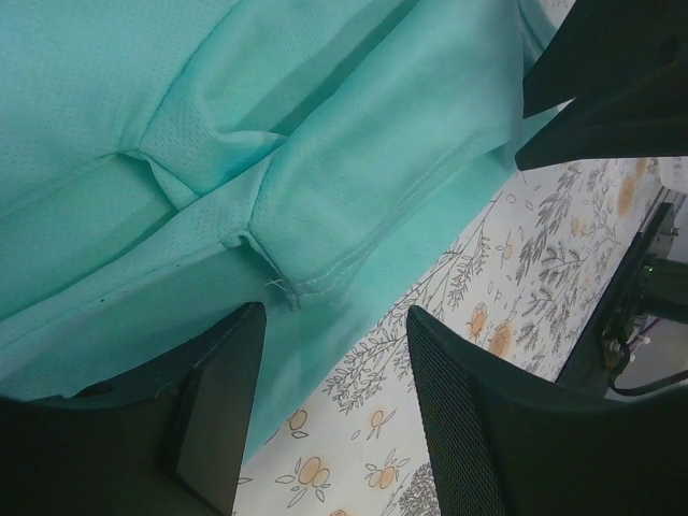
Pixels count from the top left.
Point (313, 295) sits 142 mm from the camera.
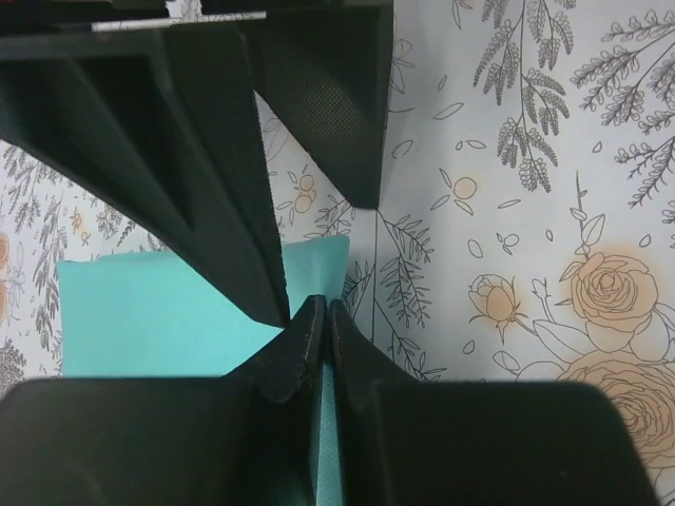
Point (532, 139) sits 161 mm from the camera.
